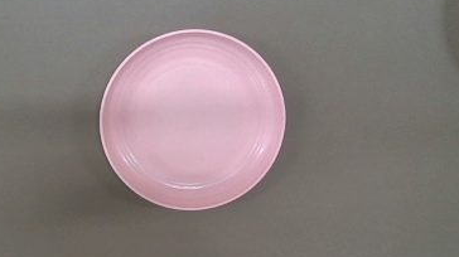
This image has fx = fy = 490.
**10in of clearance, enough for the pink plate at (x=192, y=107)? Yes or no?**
yes

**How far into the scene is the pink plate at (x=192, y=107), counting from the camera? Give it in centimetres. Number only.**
53.8

